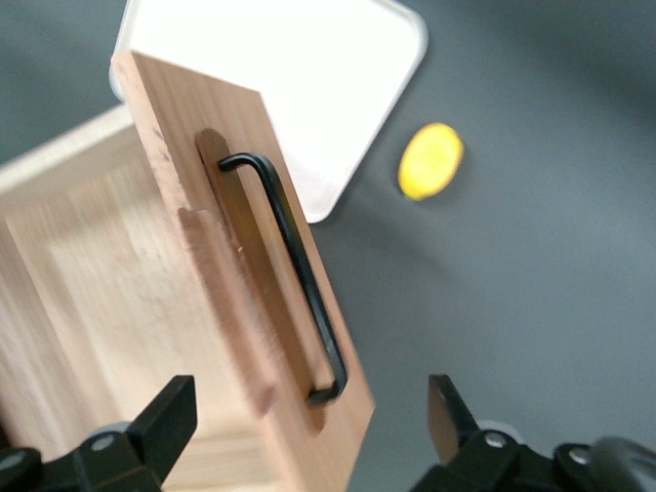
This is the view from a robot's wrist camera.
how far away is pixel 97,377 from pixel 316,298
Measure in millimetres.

About 271 millimetres.

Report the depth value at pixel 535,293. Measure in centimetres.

About 45.8 centimetres.

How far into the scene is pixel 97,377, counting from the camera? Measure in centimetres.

About 34.0 centimetres.

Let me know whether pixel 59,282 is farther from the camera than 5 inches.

Yes.

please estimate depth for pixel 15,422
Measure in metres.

About 0.367 metres.

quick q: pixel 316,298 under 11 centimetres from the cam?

No.

